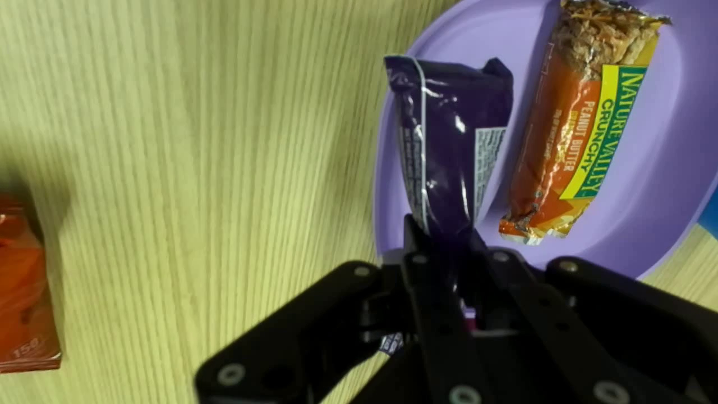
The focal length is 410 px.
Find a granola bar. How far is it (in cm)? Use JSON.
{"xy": [578, 129], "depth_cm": 20.0}
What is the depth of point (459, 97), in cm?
11.3
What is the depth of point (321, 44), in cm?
19.0
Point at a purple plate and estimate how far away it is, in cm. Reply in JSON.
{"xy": [667, 186], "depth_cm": 24.6}
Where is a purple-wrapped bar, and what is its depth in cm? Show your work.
Position in the image: (454, 134)
Edges: (448, 63), (448, 237)
Apparent size = 237 - 63 = 174 px
Real size ≈ 5.4 cm
Distance from the camera = focal length · real size / apparent size = 410 · 5.4 / 174 = 12.7 cm
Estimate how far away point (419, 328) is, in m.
0.091
